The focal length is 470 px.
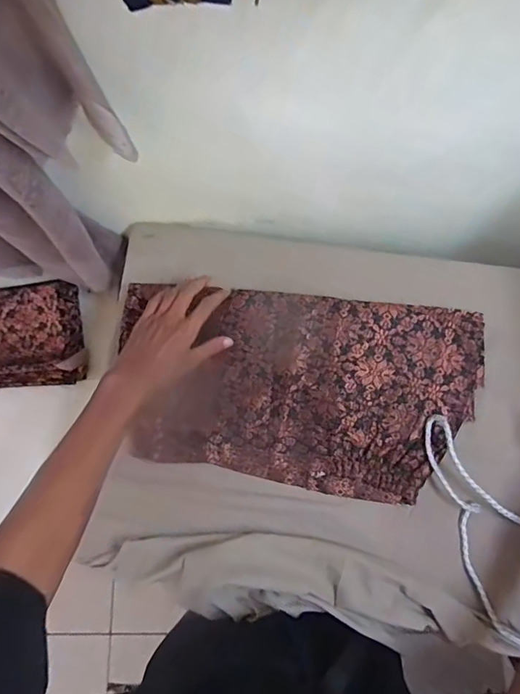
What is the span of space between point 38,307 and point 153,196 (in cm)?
30.2

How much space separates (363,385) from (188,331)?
0.799ft

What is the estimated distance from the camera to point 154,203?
0.696 m

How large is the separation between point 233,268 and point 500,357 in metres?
0.433

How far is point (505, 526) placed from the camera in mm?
554

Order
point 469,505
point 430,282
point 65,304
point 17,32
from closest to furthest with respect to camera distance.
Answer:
point 17,32
point 469,505
point 430,282
point 65,304

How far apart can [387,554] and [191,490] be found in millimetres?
267

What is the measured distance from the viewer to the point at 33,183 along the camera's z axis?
1.762 ft

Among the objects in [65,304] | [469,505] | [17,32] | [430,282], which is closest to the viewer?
[17,32]

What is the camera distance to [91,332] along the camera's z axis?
85.9 centimetres

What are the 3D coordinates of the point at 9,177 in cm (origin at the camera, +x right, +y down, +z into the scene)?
(-25.7, -17.4, 51.8)

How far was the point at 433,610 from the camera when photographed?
0.556 m

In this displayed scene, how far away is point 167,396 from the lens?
2.116 feet

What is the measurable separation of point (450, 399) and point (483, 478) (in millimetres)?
130

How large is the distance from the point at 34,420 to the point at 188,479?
40.7cm

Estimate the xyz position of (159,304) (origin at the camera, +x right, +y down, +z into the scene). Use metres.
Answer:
(-0.125, -0.052, 0.613)

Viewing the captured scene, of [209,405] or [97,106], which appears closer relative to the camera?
[97,106]

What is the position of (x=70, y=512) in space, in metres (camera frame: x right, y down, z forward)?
(-0.172, 0.155, 0.439)

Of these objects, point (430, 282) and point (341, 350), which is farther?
point (430, 282)

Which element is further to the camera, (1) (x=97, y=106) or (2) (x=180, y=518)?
(2) (x=180, y=518)

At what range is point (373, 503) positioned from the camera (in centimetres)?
59.0

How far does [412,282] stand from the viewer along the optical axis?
0.718m

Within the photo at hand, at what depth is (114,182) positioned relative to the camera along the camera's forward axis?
637 mm
